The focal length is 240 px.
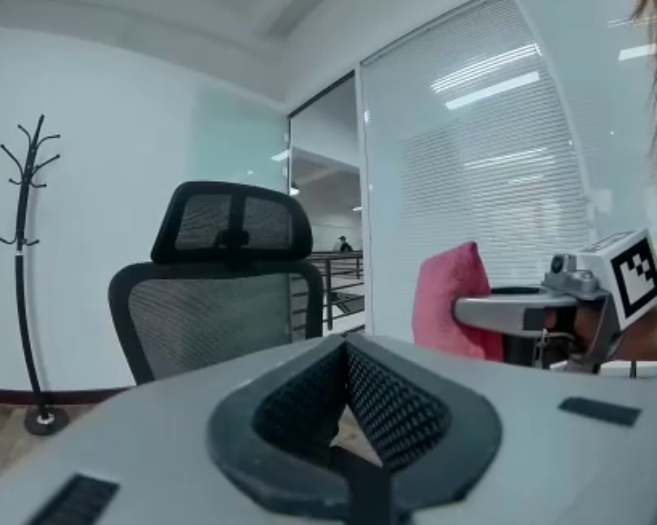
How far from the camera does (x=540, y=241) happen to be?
781 millimetres

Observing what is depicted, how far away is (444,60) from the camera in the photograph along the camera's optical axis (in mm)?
919

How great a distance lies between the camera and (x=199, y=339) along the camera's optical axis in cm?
51.8

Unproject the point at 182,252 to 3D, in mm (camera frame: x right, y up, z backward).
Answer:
(-295, 10, -454)

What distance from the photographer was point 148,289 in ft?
1.464

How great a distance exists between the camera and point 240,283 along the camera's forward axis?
2.001 feet

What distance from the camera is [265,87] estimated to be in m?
1.889

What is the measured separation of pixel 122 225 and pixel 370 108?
69.56 inches

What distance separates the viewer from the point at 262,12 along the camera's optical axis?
1.520m

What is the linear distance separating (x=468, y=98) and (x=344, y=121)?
1004 millimetres

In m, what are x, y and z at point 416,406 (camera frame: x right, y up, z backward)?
(0.027, -0.047, -0.072)

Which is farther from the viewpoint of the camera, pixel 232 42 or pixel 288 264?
pixel 232 42

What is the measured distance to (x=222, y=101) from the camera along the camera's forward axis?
5.357 feet

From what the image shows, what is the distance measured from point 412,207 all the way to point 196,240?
1.056m

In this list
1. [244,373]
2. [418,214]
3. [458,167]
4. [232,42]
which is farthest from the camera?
[232,42]

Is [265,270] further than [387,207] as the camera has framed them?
No

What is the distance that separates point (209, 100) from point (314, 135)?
0.939 m

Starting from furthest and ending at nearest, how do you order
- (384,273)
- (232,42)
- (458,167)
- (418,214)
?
(232,42), (384,273), (418,214), (458,167)

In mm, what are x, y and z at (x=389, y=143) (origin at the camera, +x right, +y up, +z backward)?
(356, 682, -1255)

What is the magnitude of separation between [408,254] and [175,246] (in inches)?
43.04

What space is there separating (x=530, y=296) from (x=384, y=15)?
1.987 meters

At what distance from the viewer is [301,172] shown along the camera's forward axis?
81.88 inches

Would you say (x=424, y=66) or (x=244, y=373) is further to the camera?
(x=424, y=66)
